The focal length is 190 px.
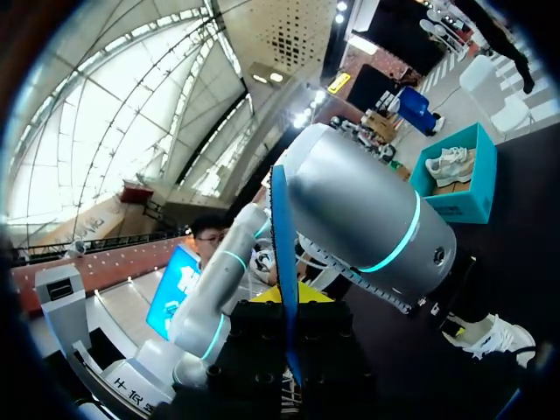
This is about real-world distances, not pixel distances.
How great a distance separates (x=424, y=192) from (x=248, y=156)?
22.807 ft

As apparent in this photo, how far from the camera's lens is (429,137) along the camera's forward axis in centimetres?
231.2

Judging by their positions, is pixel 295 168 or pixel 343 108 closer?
pixel 295 168

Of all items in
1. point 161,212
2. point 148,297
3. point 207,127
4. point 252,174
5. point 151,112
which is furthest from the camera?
point 252,174

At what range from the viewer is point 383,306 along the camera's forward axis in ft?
1.834

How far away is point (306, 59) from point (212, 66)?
316.3cm

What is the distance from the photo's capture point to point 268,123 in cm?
628.9

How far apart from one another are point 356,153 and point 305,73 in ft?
22.787

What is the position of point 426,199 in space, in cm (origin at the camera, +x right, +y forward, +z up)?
(43.4, 47.9, 5.2)

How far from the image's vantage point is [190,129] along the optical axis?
15.019 ft

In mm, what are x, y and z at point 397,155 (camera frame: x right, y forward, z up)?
(2367, 3500, 1347)

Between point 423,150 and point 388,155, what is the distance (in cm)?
360.7

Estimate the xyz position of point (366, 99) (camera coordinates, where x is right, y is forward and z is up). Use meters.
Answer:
(2.544, 5.063, 3.994)

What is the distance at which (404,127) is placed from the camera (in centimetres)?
385.0

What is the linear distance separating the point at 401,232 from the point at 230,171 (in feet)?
24.143

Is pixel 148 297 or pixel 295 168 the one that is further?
pixel 148 297

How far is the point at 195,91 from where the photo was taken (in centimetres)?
373.3

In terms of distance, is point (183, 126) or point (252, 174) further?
point (252, 174)

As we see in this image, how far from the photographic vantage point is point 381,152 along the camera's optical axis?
3.901 metres

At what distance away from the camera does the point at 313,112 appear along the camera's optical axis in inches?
234.83

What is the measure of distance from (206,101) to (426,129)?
569.9 centimetres

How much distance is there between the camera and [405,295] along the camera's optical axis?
15.2 cm

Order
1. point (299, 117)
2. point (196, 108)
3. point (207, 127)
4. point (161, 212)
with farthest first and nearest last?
point (299, 117)
point (207, 127)
point (161, 212)
point (196, 108)
